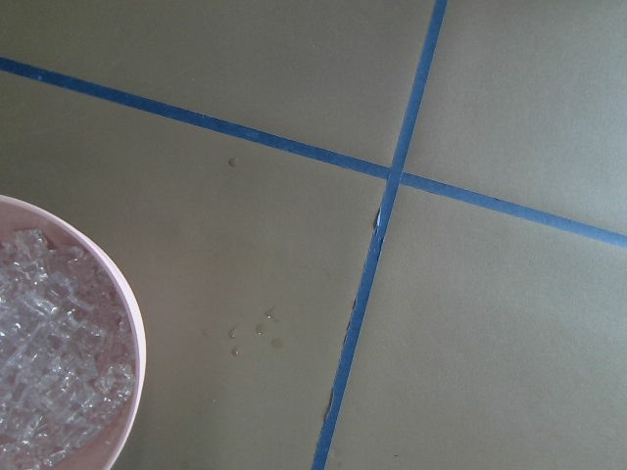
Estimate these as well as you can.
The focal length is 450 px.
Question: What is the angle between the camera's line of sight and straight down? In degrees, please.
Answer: 5 deg.

